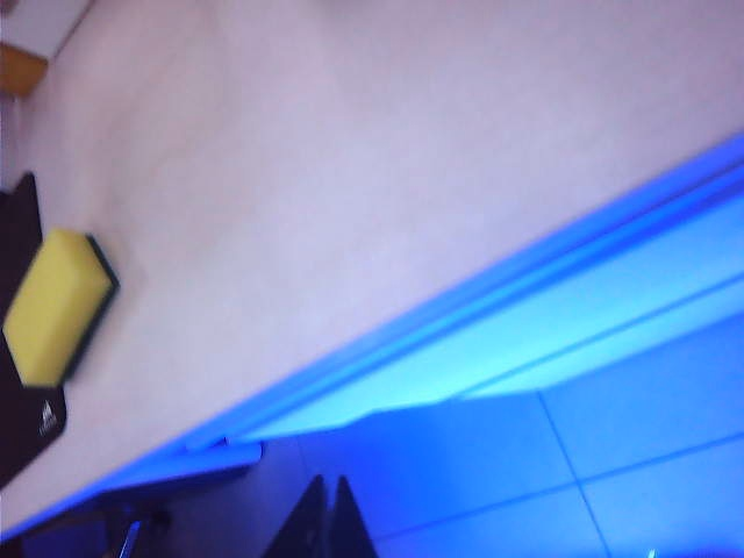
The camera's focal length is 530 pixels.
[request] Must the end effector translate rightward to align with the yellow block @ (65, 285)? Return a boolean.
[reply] false
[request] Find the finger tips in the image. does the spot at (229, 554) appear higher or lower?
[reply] lower
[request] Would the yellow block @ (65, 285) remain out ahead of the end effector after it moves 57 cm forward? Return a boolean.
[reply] false
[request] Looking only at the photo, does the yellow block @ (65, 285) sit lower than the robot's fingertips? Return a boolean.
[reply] false
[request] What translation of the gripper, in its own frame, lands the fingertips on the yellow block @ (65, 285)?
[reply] left 21.5 cm, then down 11.7 cm, then forward 24.7 cm
